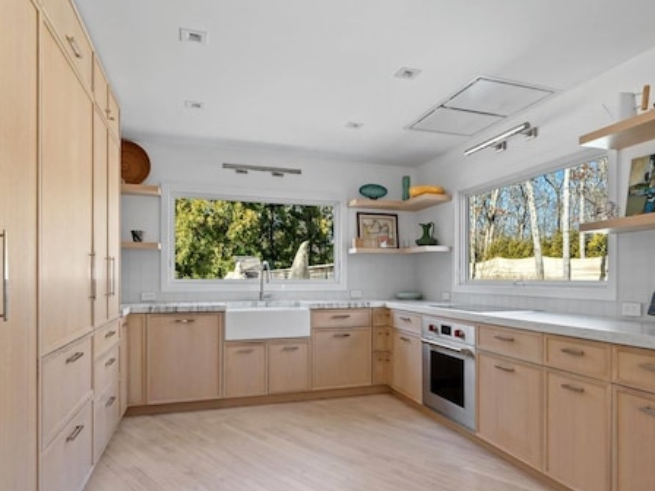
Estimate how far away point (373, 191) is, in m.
5.246
